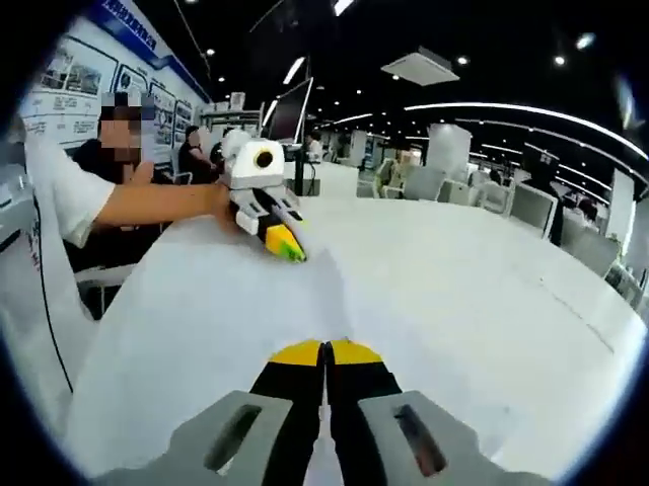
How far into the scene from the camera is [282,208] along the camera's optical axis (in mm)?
263

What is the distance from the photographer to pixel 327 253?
0.896ft

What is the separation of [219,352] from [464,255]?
0.36m

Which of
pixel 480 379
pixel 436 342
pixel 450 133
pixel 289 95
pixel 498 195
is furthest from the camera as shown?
pixel 450 133

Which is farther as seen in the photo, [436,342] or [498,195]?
[498,195]

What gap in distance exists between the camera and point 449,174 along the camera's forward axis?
541.5 centimetres

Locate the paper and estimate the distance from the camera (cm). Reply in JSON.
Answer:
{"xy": [203, 314], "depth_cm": 14.9}

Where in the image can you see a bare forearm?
(152, 206)

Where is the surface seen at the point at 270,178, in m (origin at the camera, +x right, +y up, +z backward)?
(-0.075, 0.093, -0.277)

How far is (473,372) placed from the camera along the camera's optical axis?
0.353 ft

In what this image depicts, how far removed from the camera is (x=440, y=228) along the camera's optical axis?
1.428 ft

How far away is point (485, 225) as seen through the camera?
0.54 meters

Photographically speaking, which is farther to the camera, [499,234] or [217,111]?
[217,111]

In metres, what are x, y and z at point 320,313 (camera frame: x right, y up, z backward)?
(-0.003, -0.055, -0.169)

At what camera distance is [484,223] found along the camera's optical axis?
0.57 meters

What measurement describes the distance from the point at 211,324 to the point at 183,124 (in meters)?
4.07

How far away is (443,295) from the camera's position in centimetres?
20.1

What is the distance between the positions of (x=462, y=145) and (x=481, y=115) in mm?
1700

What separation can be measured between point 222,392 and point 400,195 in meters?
2.59
